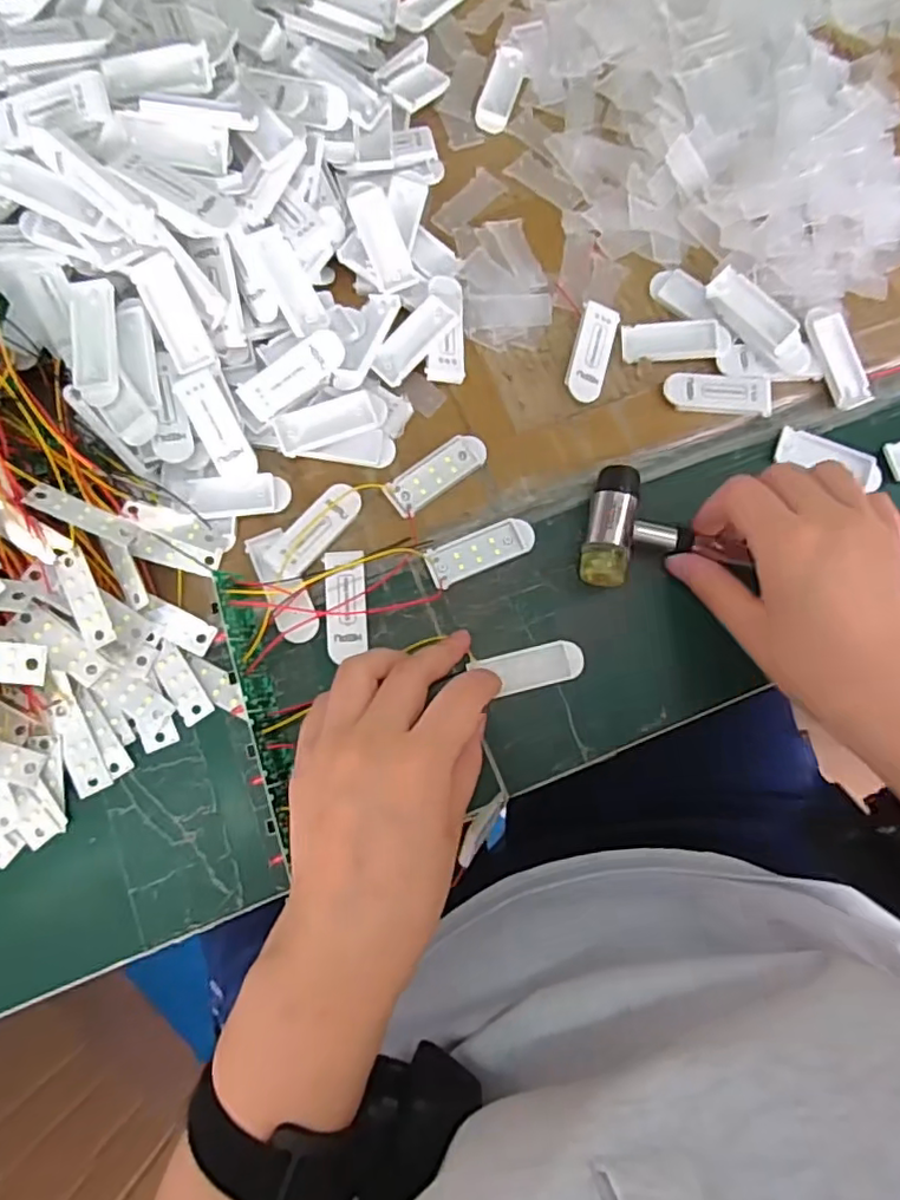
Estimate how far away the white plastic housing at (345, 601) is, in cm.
33.3
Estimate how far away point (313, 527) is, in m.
0.331
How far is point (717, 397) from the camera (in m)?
0.355
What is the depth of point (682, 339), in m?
0.365
